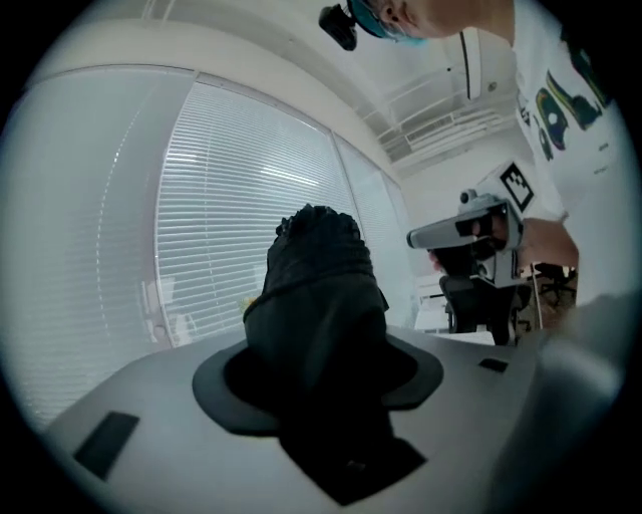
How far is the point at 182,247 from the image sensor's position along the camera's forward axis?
337 millimetres

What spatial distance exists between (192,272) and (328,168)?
978mm

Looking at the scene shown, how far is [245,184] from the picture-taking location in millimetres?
517

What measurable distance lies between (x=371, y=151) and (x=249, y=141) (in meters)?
1.928

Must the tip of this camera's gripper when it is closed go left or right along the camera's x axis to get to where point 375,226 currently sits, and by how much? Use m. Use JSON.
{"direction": "right", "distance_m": 0.459}

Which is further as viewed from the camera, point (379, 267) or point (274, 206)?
point (379, 267)

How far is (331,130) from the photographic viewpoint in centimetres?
110.3

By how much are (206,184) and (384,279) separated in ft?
4.004

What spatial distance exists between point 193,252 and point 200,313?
0.570 feet

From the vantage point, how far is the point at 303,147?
0.820 m

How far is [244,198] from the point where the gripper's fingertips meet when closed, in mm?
562

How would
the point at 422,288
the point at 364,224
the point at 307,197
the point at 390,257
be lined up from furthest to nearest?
the point at 422,288
the point at 390,257
the point at 364,224
the point at 307,197

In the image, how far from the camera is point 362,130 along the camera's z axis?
1882 mm

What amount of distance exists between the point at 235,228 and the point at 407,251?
203.9 centimetres

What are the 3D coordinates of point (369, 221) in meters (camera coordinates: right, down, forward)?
(0.392, -0.286, 1.178)

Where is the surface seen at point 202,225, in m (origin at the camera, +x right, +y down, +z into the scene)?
(-0.363, -0.095, 0.388)

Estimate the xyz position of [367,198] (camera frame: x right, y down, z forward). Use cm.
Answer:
(41.4, -52.2, 127.3)

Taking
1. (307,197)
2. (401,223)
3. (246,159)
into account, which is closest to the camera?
(246,159)

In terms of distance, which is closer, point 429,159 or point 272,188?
point 272,188

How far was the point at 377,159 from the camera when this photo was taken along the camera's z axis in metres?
1.940

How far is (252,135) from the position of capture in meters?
0.573

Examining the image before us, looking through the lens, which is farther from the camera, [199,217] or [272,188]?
[272,188]

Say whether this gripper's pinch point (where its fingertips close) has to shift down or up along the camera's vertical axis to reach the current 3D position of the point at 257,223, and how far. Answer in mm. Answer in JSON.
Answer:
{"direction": "up", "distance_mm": 176}

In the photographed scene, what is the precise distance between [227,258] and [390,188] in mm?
2390

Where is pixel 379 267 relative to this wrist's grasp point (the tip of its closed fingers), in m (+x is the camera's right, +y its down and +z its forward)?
(0.438, 0.031, 1.001)

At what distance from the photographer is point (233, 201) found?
47.3 cm

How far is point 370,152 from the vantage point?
179.5 cm
